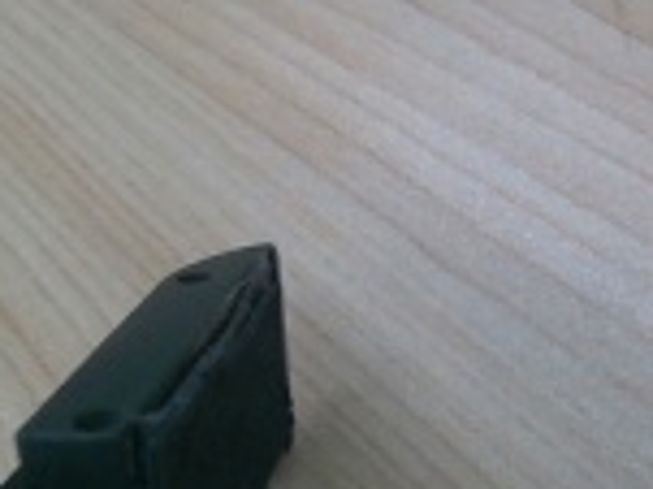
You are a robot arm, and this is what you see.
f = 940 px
Question: Is pixel 49,279 set back farther from the camera than pixel 92,378? (yes/no)
Answer: Yes

Question: Camera-to-pixel 361,482 range? Round it.
Answer: 4 inches

Question: between pixel 80,166 and pixel 624,344 which is further from camera
Answer: Pixel 80,166

Question: How much distance separates the camera from pixel 205,218? Round it.
Answer: 5 inches

Question: For this image, determine the depth of pixel 127,404. Round it.
Answer: 3 inches

